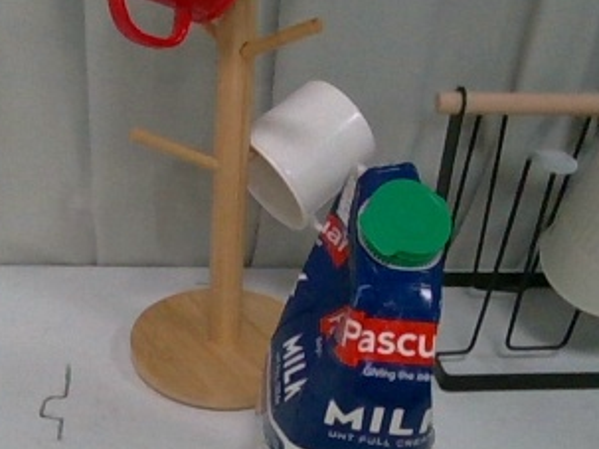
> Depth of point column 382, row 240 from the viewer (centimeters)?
approximately 27.8 centimeters
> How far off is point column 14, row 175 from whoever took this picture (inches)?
approximately 21.8 inches
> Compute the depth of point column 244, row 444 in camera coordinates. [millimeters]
approximately 461 millimeters
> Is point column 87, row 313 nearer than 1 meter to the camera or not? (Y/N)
Y
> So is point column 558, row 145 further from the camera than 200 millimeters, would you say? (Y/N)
Y
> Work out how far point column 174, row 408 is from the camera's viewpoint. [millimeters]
approximately 481 millimeters
